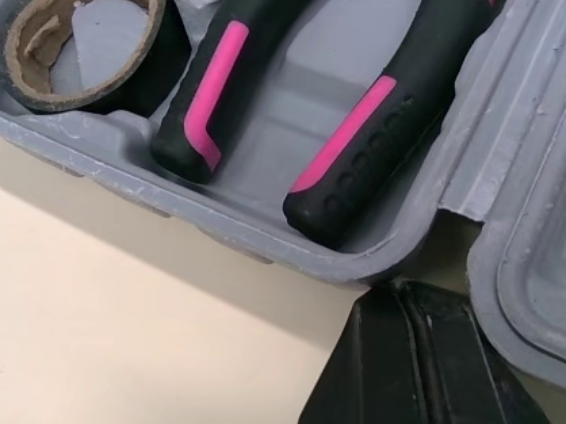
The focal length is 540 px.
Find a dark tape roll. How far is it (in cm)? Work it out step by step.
Position in the image: (41, 27)
Opposite edges: (6, 32), (188, 37)
Size in pixels = √((188 - 6)² + (37 - 32)²) = 182 px
Real size ≈ 4.2 cm
Depth = focal length × real size / size in pixels = 540 × 4.2 / 182 = 12.5 cm
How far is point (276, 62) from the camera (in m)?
0.114
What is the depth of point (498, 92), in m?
0.085
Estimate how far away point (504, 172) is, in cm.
8.1
